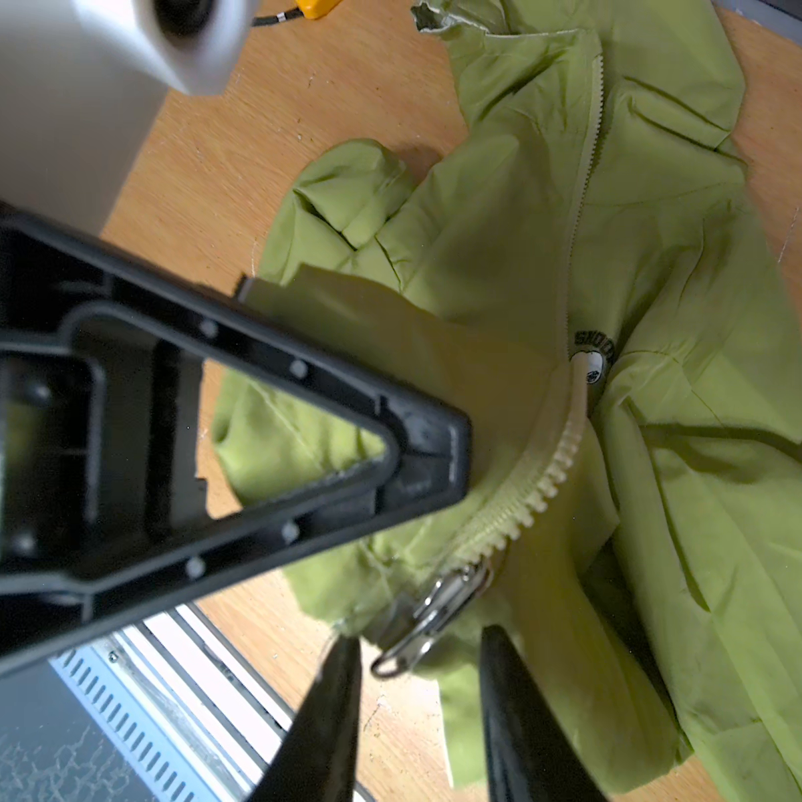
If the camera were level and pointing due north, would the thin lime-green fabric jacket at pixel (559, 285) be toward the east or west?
east
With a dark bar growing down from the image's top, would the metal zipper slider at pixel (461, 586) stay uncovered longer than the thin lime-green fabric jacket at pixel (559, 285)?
yes
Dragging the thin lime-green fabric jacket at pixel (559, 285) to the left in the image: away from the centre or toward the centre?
toward the centre
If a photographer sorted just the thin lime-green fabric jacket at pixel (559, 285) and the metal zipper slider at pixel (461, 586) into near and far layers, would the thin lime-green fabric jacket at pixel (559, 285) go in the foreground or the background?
the background
